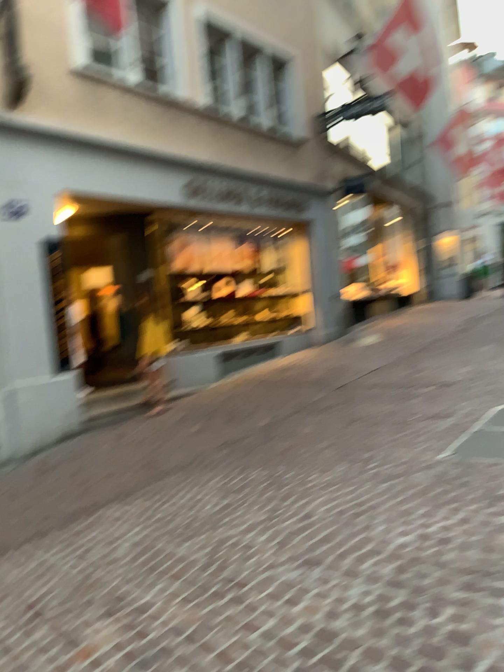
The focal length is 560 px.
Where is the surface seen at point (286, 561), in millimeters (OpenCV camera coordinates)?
(181, 1198, 2875)

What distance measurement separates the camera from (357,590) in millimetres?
2471

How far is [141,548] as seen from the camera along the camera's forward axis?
3.47m

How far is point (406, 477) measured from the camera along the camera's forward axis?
364cm

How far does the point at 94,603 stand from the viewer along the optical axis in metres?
2.89

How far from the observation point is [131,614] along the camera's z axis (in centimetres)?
270

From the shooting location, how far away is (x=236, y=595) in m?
2.65

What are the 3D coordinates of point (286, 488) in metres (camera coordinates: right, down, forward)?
(0.25, 1.13, 3.96)

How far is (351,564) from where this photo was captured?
2.70 metres

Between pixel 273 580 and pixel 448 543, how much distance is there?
0.87 meters

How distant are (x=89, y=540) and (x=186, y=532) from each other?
0.73 meters

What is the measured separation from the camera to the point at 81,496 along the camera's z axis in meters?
4.82

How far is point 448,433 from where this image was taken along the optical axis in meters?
4.39

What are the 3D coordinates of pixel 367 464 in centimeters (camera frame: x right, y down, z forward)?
(85, 99, 405)
